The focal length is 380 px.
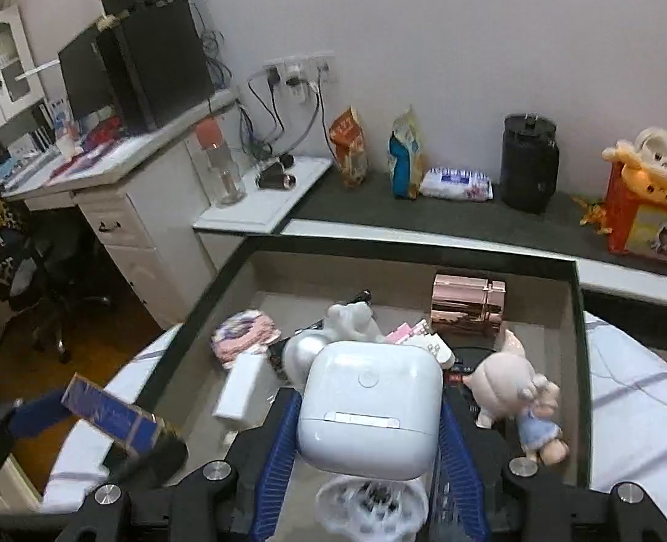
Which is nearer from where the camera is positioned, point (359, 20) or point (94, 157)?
point (359, 20)

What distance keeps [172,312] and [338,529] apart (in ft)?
3.930

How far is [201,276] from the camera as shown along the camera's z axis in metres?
1.161

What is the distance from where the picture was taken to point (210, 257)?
1.160 metres

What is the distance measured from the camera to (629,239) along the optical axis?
0.676m

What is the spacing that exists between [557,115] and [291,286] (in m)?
0.858

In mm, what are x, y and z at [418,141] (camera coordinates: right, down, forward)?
(231, -365, 1000)

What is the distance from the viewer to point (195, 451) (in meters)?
0.247

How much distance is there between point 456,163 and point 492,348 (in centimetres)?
87.8

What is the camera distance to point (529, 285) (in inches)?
10.24

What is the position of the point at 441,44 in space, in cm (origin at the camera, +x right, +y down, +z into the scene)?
(25.9, -58.4, 81.4)

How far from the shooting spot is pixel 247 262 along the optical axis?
342 mm

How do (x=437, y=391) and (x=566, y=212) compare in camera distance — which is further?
(x=566, y=212)

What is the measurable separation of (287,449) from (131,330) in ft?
5.404

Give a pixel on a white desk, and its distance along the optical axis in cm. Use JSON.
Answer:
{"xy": [128, 178], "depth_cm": 86.9}

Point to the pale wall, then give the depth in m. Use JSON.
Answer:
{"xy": [497, 6], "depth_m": 0.683}

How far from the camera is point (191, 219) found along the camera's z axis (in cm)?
108.4

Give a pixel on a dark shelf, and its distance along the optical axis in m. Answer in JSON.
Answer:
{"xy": [435, 221], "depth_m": 0.903}

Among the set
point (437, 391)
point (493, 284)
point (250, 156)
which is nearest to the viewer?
point (437, 391)

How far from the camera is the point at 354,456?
96mm
